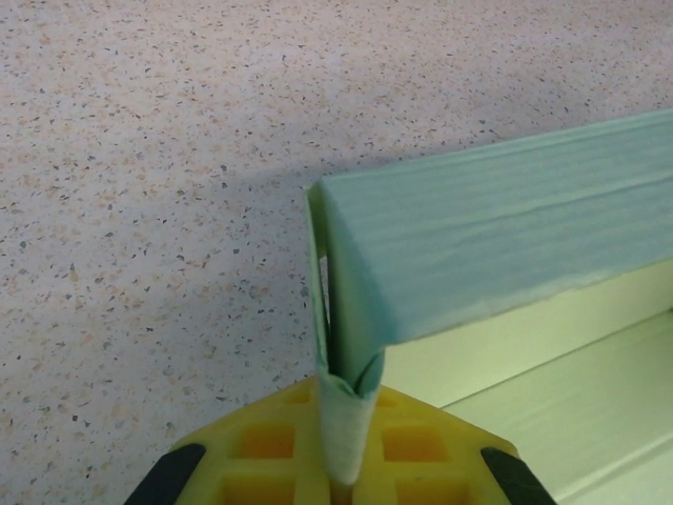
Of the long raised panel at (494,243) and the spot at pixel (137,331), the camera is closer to the long raised panel at (494,243).
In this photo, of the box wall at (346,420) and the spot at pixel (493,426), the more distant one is the spot at pixel (493,426).
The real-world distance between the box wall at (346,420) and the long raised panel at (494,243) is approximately 0.03 metres.
